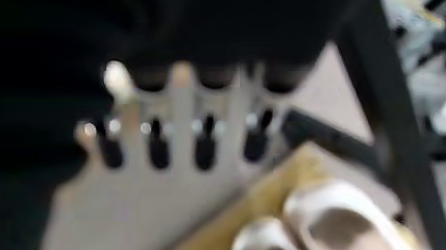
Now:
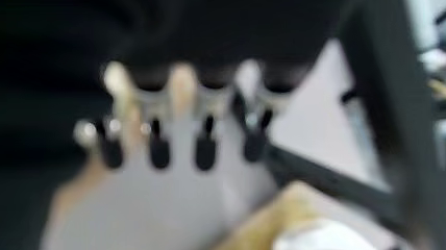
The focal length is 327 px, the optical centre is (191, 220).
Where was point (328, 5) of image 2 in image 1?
on the gripper
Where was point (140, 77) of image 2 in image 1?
on the gripper
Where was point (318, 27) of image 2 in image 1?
on the gripper
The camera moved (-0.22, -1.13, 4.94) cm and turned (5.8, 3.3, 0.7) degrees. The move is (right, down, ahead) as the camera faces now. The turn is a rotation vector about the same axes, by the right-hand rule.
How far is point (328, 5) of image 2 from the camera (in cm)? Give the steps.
Match in image 1: it moves with the camera, so can't triangulate
Estimated depth ~ 7.6 cm
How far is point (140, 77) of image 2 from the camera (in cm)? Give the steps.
Match in image 1: it moves with the camera, so can't triangulate
Estimated depth ~ 11.1 cm
